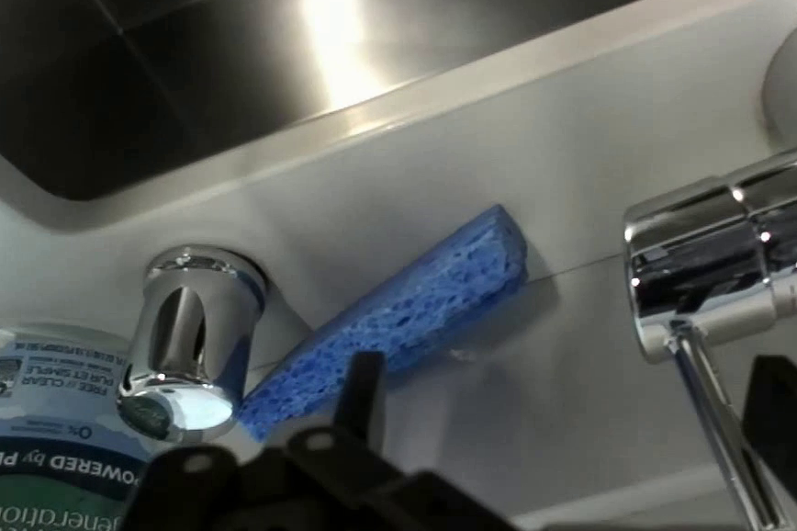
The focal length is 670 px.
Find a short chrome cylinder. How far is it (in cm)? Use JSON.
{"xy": [188, 340], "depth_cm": 23.3}
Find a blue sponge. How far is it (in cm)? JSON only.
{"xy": [405, 303], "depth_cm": 20.6}
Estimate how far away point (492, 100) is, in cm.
22.4
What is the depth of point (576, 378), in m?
0.260
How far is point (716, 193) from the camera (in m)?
0.197
